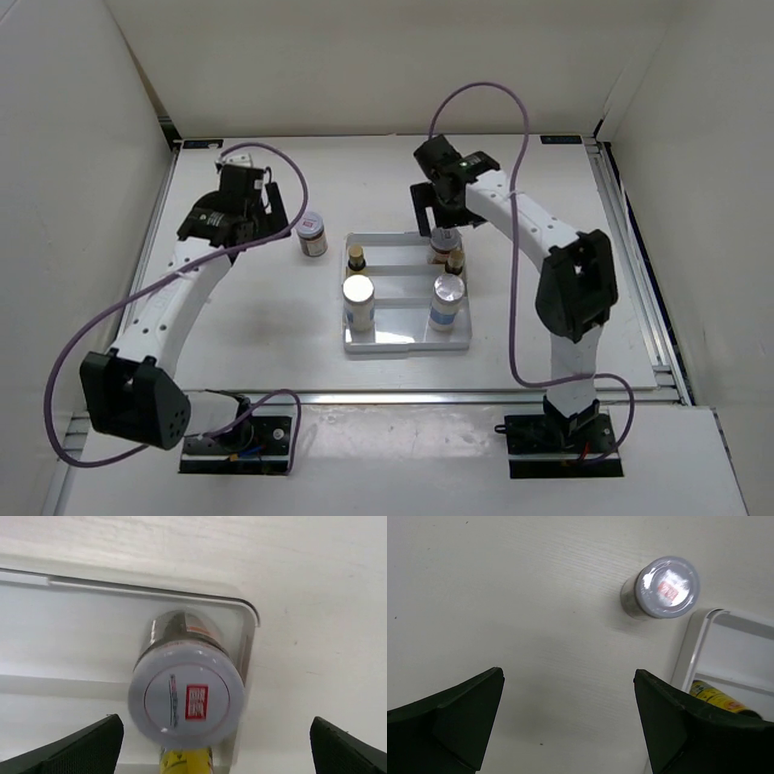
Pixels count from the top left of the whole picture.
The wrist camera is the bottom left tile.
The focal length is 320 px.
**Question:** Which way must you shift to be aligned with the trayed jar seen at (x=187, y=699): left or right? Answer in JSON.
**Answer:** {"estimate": "left"}

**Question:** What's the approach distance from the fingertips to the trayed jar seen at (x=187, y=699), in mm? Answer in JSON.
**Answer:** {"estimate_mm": 18}

